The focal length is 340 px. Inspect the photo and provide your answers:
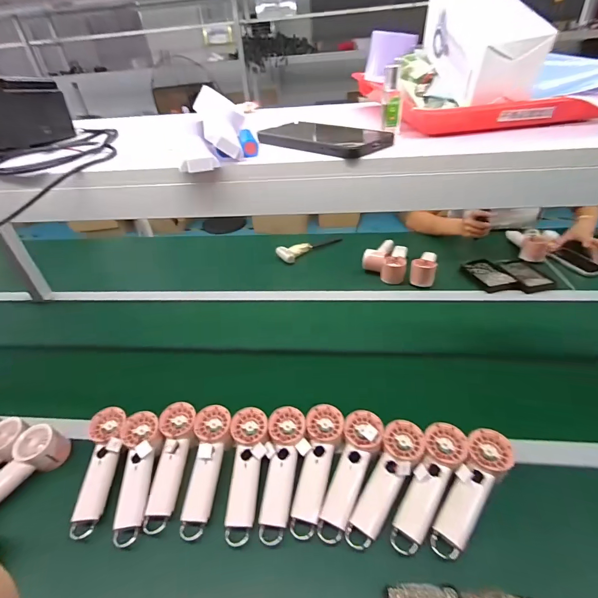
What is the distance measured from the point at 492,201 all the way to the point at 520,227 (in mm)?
134

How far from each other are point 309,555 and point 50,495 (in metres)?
0.431

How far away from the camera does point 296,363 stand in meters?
1.200

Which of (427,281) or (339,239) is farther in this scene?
(339,239)

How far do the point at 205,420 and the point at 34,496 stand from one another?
29.2 centimetres

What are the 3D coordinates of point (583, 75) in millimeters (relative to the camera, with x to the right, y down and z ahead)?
(335, -262, 399)

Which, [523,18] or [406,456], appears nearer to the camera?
[523,18]

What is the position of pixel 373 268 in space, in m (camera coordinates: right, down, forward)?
(0.225, -0.091, 1.029)

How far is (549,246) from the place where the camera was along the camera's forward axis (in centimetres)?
113.3

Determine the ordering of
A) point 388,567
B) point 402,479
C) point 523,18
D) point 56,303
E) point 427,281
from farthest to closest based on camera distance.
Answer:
point 56,303
point 427,281
point 402,479
point 388,567
point 523,18

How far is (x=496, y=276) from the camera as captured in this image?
954mm

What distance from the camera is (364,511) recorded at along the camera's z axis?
1.628ft

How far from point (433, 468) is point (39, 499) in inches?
24.93

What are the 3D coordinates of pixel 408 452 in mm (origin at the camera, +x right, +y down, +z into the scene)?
(174, 243, 537)

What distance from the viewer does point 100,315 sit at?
1158 mm

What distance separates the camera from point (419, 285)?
96.7 cm

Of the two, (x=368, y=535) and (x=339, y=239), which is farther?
(x=339, y=239)

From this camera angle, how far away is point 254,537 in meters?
0.486

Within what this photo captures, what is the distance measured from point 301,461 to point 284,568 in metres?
0.140

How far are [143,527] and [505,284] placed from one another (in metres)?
0.982

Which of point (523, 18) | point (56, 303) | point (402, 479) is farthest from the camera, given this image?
point (56, 303)

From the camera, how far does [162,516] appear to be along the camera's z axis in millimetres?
512

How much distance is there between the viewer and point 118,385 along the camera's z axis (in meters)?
1.099
